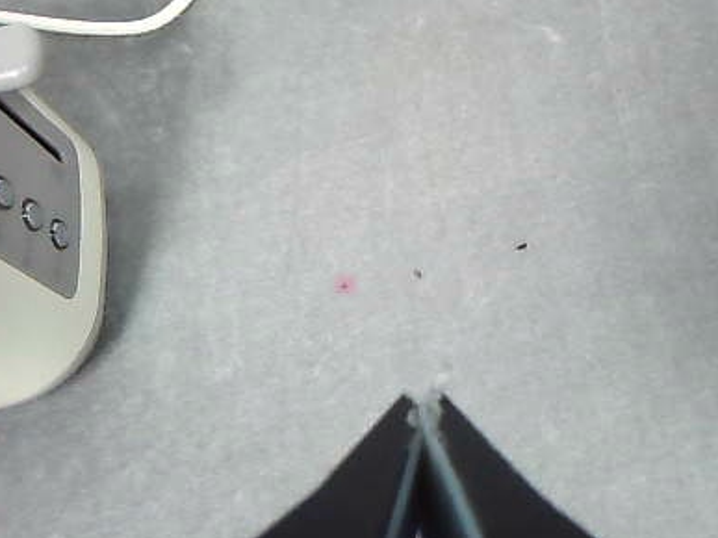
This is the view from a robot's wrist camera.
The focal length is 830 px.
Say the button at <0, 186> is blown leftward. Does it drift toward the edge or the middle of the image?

The edge.

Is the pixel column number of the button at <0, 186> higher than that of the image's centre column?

No.

